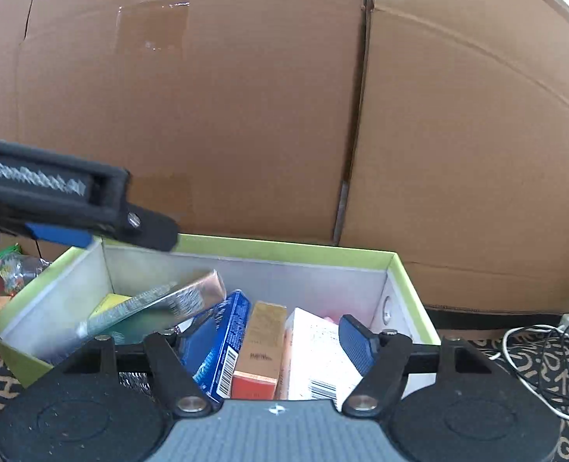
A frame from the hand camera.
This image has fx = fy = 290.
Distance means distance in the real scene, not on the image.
The estimated distance from point (452, 231) to point (382, 125) is 0.126 meters.
The depth of point (372, 107) is 0.213 meters.
When point (452, 231) and point (382, 125) are compared by camera distance, the farther is point (452, 231).
The camera depth at point (357, 342) is 0.098 meters.
From where the picture was taken, point (293, 135) is about 0.225 meters away.
The distance from the camera to point (198, 34) is 0.189 meters.
